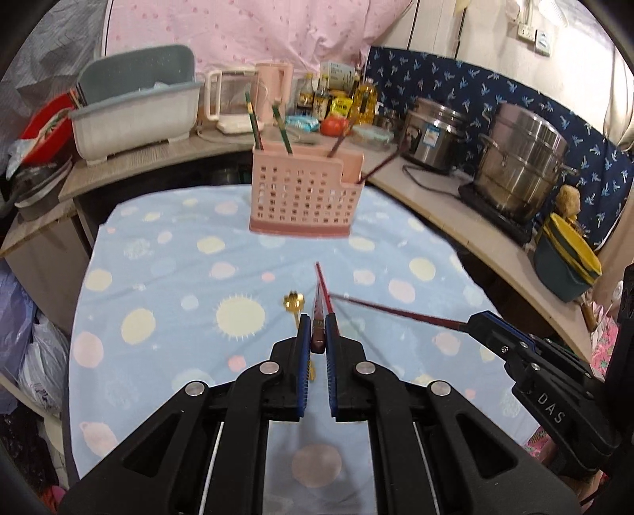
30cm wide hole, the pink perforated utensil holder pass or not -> Yep.
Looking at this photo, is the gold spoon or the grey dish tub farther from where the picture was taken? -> The grey dish tub.
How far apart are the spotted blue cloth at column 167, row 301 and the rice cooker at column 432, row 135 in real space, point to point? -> About 89.1cm.
